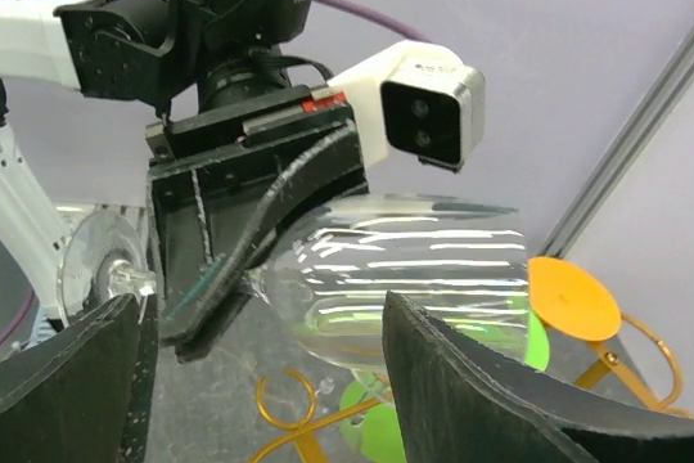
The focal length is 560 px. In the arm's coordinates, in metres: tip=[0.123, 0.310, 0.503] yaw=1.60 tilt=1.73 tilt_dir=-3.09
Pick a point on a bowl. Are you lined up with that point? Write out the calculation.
Bowl: at (404, 270)
Where the gripper would land if it went straight down: below the image
Offset right in the image ≈ 0.053 m
Offset up in the image ≈ 0.035 m
Image right, in the arm's axes = (cos(yaw), sin(yaw)) = (cos(1.60), sin(1.60)) = (-0.029, 1.000)
Image up, in the arm's axes = (-sin(yaw), cos(yaw)) = (-1.000, -0.029)
Move = offset right · image right + offset up · image up = 0.053 · (-0.029, 1.000) + 0.035 · (-1.000, -0.029) = (-0.037, 0.052) m
Goal = tip + move = (0.123, 0.310) + (-0.037, 0.052) = (0.086, 0.362) m
Length of the move = √((-0.037)² + 0.052²) = 0.064 m
Lined up (within 0.02 m)? 0.064 ≥ 0.02, so no
